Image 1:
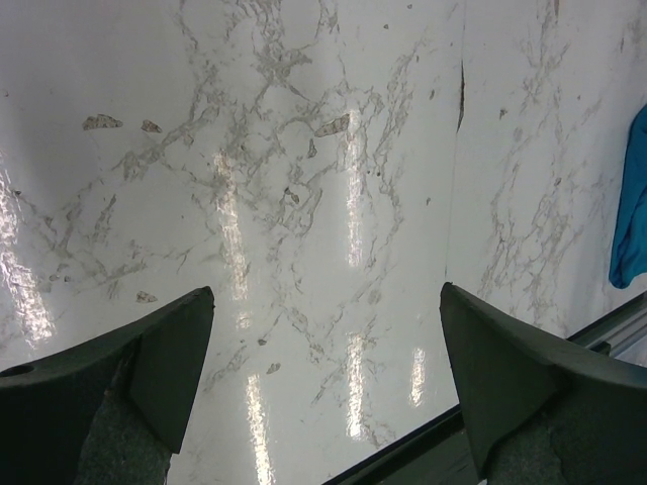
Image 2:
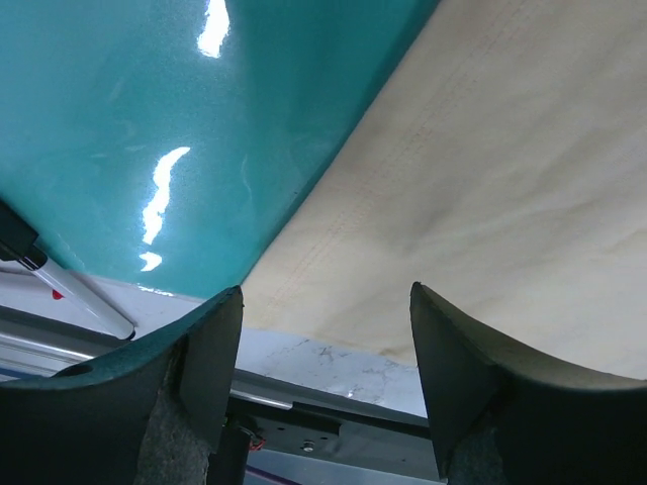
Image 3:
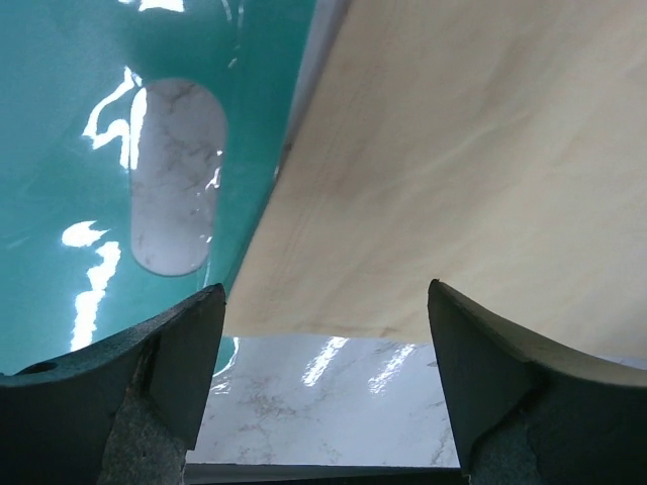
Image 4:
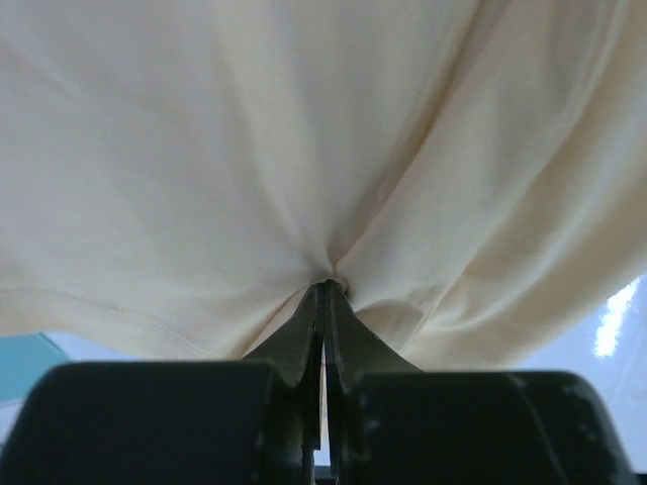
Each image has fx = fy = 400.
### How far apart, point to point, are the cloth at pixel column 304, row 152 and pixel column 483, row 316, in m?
about 0.092 m

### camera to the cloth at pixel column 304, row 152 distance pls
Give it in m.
about 0.120 m

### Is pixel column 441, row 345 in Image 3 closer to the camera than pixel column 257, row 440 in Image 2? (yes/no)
yes

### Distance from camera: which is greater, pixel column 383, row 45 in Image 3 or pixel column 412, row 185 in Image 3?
pixel column 412, row 185 in Image 3

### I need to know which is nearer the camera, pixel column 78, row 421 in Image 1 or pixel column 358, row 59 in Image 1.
pixel column 78, row 421 in Image 1

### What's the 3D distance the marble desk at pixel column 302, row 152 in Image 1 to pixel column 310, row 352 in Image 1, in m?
about 0.144 m

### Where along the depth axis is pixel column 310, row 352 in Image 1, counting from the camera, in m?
about 0.290 m

